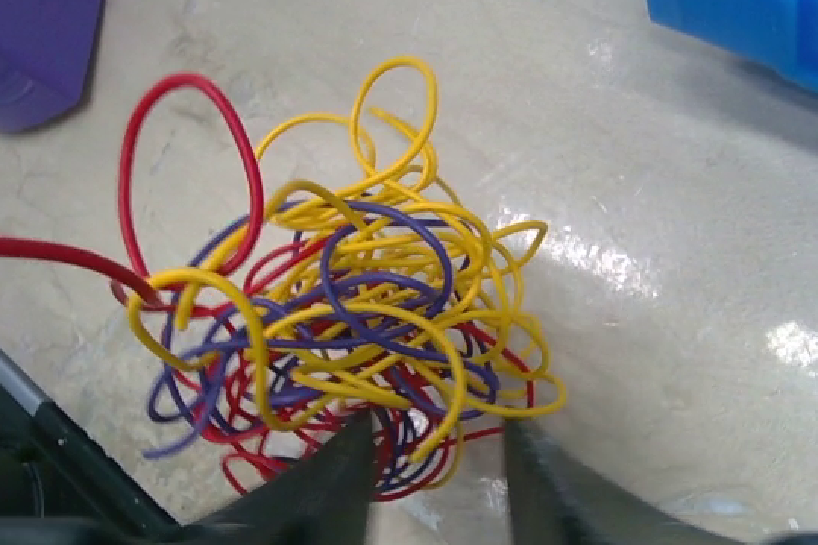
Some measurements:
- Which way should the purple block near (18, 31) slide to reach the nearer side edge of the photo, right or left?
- left
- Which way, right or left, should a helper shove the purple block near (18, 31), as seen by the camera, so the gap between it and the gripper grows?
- left
